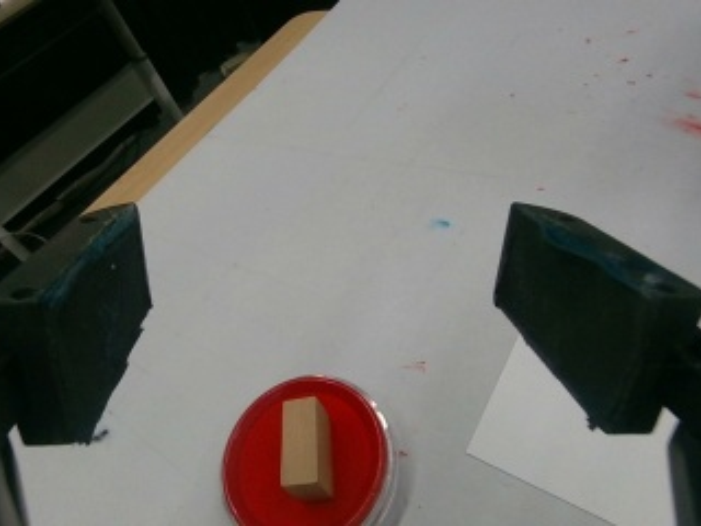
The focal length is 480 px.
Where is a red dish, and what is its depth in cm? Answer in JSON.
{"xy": [261, 505], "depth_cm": 20.1}
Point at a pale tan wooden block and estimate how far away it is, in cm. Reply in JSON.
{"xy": [305, 474], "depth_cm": 17.9}
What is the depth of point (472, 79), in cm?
37.0
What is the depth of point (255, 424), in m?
0.227
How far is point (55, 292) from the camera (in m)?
0.070
